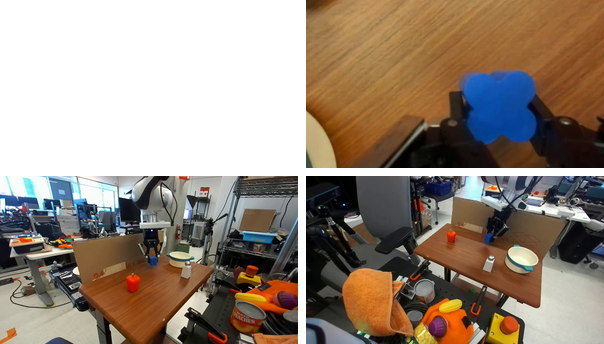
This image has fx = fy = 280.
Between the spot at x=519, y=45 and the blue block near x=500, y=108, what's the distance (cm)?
approx. 7.7 centimeters
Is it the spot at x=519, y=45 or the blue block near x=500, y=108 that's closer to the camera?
the blue block near x=500, y=108
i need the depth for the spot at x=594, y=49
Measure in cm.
approx. 20.5 centimeters
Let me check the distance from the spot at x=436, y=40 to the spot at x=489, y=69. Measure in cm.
approx. 4.5 centimeters
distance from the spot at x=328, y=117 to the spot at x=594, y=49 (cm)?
approx. 20.7 centimeters
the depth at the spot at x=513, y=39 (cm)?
approx. 20.7 centimeters
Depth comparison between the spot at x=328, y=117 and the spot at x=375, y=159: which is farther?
the spot at x=328, y=117
